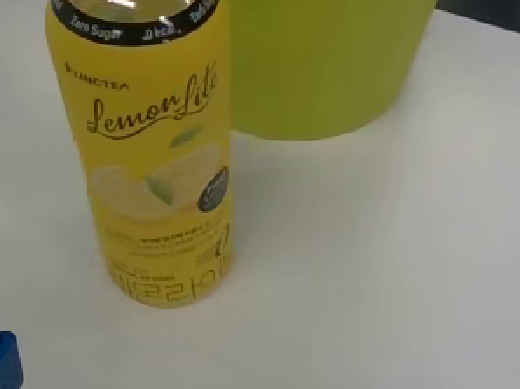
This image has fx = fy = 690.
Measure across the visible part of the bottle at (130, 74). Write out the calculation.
True size ≈ 5.7 cm
Opposite edges: (58, 79), (228, 69)
Size in pixels = √((228 − 58)² + (79 − 69)²) = 170 px
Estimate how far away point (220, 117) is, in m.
0.25
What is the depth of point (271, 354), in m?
0.32
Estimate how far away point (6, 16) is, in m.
0.46
